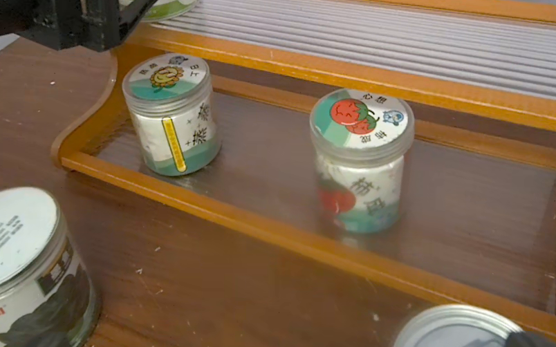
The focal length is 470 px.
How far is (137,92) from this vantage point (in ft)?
1.397

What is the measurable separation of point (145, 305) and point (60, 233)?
0.339 ft

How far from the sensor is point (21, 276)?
31.3cm

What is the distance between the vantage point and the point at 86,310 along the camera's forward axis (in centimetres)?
38.0

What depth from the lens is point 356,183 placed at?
37.5 centimetres

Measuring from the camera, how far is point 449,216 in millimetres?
436

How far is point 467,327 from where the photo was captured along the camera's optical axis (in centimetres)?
24.1

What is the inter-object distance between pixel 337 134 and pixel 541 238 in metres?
0.198

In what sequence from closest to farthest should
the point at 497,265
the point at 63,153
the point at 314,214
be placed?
the point at 497,265, the point at 314,214, the point at 63,153

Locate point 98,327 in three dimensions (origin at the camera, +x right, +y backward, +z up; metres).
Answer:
(-0.145, -0.393, -0.112)

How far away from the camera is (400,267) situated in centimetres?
38.3

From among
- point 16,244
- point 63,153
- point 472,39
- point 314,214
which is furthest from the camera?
point 63,153

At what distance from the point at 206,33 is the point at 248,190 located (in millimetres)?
154

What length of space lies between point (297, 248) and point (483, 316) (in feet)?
0.612

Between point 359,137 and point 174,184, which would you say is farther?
point 174,184

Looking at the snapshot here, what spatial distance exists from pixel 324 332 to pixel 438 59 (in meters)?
0.212

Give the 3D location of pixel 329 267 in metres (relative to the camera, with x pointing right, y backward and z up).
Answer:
(0.044, -0.413, -0.071)

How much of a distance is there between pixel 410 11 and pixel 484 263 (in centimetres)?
20.5

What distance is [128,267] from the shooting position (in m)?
0.430

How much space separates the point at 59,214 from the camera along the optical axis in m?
0.338

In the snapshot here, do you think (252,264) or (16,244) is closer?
(16,244)

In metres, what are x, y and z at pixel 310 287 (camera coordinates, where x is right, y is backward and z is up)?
(0.027, -0.405, -0.084)

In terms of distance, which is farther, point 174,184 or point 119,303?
point 174,184
